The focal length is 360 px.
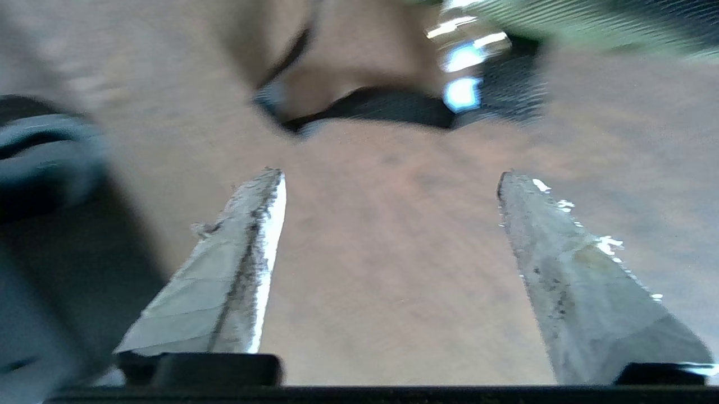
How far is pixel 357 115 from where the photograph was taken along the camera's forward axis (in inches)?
11.36

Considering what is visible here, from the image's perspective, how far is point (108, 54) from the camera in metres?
0.383

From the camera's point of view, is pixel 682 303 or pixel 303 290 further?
pixel 303 290

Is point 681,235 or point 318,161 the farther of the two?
point 318,161

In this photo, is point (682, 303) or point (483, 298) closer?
point (682, 303)

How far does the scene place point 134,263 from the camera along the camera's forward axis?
41.8 centimetres

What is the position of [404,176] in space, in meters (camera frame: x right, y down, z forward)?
(0.036, -0.023, 0.303)

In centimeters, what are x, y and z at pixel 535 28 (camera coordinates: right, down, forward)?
(5.6, -5.6, 11.5)

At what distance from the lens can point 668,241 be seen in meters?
0.242

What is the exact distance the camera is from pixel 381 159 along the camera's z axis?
304 millimetres

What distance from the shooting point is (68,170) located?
0.426m

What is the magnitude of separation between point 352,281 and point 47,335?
27.2cm

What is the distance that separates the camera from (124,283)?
39.6 cm

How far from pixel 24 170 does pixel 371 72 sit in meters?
0.385

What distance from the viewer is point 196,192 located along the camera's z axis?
0.423 meters

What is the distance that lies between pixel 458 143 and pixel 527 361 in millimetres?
214

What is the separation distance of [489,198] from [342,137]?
130mm

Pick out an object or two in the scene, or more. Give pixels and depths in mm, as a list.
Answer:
- strap [382, 107]: 276 mm
